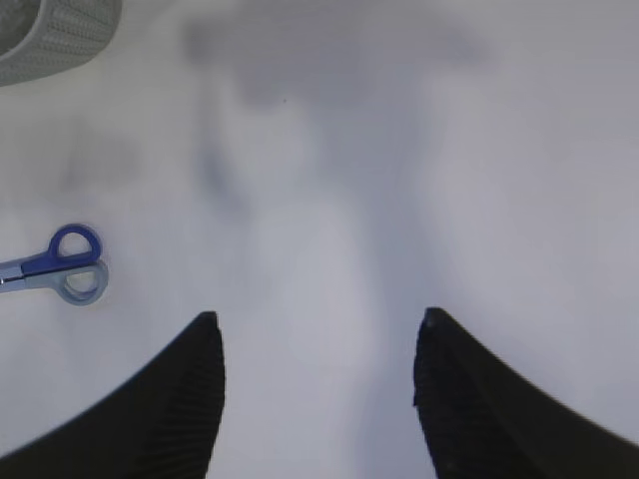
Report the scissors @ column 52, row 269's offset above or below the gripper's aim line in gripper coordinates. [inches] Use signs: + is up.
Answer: -3.6
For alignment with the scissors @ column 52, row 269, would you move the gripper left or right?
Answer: left
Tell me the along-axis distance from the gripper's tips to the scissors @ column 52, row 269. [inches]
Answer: 7.4
